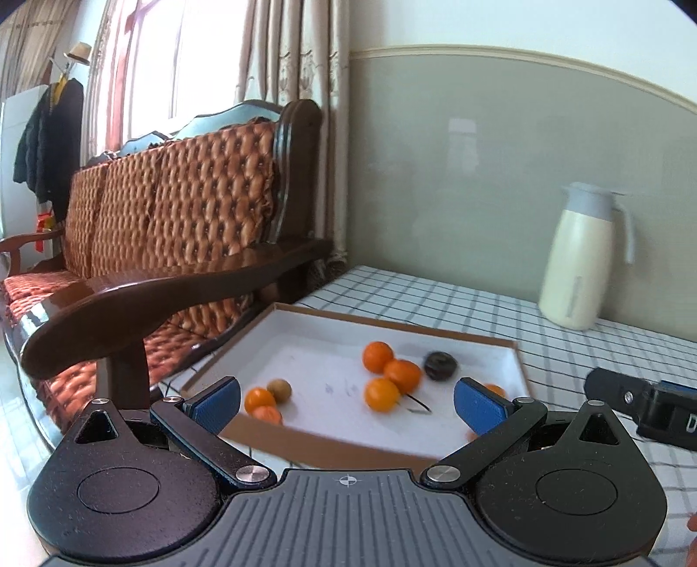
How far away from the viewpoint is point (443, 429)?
305 millimetres

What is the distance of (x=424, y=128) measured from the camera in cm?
66.0

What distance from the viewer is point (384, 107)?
2.236ft

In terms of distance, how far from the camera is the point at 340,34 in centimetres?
60.1

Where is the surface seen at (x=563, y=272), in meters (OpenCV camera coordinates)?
(0.395, -0.052, 0.505)

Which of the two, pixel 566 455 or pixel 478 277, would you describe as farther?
pixel 478 277

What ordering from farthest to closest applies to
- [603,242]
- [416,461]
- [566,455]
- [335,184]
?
[335,184]
[603,242]
[416,461]
[566,455]

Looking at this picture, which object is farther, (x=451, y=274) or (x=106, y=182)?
(x=106, y=182)

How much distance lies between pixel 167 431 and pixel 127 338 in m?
0.349

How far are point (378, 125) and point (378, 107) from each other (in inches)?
1.81

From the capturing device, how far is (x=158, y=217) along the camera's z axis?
0.833m

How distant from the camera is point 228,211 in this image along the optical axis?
0.700 meters

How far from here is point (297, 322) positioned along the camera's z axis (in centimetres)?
45.1

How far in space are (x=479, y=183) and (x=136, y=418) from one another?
73.1 cm

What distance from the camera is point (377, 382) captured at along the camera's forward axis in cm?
32.6

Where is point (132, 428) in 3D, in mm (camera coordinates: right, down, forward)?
(-64, 38, 76)

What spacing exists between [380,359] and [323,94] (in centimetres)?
64.8

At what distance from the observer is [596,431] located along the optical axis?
7.3 cm

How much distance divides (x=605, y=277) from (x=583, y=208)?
0.457ft

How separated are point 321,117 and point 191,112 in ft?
2.533

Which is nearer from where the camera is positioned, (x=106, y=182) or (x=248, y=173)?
(x=248, y=173)

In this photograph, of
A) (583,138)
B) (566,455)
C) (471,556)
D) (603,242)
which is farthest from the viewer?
(583,138)

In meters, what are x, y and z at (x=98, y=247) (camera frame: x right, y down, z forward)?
(-1.022, -0.218, 1.028)
